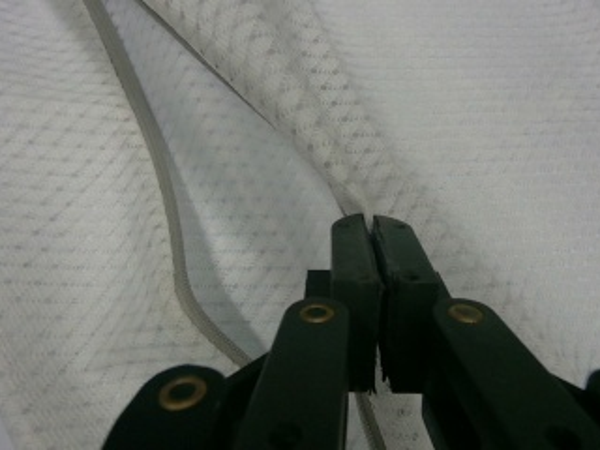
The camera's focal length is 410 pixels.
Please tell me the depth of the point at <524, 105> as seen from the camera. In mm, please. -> Approx. 171 mm.
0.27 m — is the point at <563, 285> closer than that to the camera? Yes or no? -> Yes.
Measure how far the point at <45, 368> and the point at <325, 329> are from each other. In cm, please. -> Approx. 9.5 cm.
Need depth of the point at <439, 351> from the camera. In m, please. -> Approx. 0.068 m.
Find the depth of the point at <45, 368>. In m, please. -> Approx. 0.120 m.
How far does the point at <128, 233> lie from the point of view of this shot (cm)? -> Approx. 14.4 cm.
